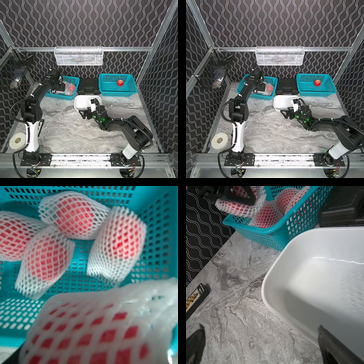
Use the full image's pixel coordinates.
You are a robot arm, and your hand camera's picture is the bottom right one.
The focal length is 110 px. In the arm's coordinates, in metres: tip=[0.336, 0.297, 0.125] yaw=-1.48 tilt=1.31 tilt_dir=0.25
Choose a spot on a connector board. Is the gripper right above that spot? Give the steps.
Connector board: at (190, 305)
Spot straight below the gripper: (301, 362)
Error right in the picture ≈ -0.329 m
Error up in the picture ≈ 0.163 m
Picture right, in the arm's axes = (cos(yaw), sin(yaw)) = (cos(-1.48), sin(-1.48)) = (0.091, -0.996)
Picture up, in the arm's axes = (-sin(yaw), cos(yaw)) = (0.996, 0.091)
Move = error right × picture right + error up × picture up = -0.329 × (0.091, -0.996) + 0.163 × (0.996, 0.091) = (0.132, 0.343) m
Target = tip + move = (0.336, 0.297) + (0.132, 0.343) = (0.468, 0.640) m
Length of the move = √(0.132² + 0.343²) = 0.368 m
Lined up (within 0.02 m)? 0.368 ≥ 0.02, so no
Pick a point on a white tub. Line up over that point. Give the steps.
White tub: at (265, 284)
Spot straight below the gripper: (301, 362)
Error right in the picture ≈ -0.023 m
Error up in the picture ≈ 0.096 m
Picture right, in the arm's axes = (cos(yaw), sin(yaw)) = (cos(-1.48), sin(-1.48)) = (0.091, -0.996)
Picture up, in the arm's axes = (-sin(yaw), cos(yaw)) = (0.996, 0.091)
Move = error right × picture right + error up × picture up = -0.023 × (0.091, -0.996) + 0.096 × (0.996, 0.091) = (0.094, 0.032) m
Target = tip + move = (0.336, 0.297) + (0.094, 0.032) = (0.430, 0.329) m
Length of the move = √(0.094² + 0.032²) = 0.099 m
Lined up before moving (within 0.02 m)? 0.099 ≥ 0.02, so no
